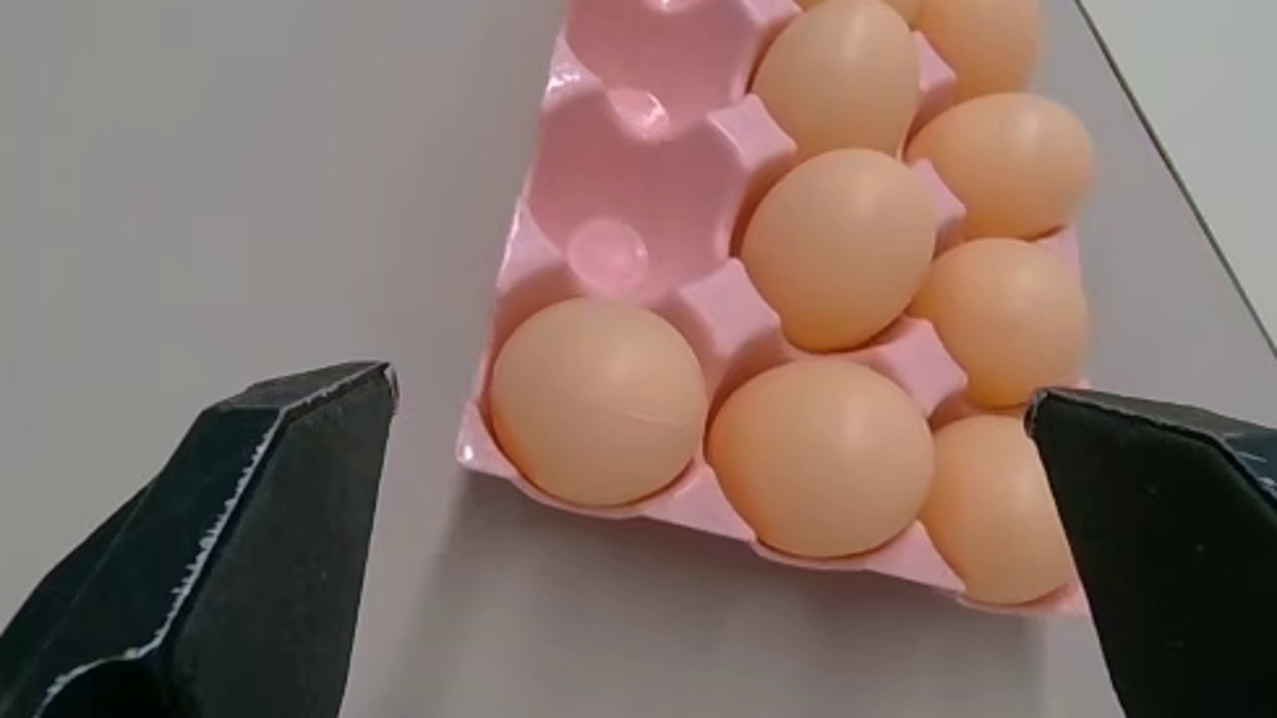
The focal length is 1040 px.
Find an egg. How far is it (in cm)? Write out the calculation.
Pixel: (821, 447)
Edges: (733, 503), (920, 410)
Apparent size = sqrt((920 - 733)**2 + (503 - 410)**2) = 209 px
Real size ~ 4.0 cm
Distance = focal length * real size / apparent size = 1040 * 4.0 / 209 = 19.9 cm
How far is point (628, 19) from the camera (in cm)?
25.5
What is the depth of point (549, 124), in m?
0.222
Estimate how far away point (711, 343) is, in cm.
20.5
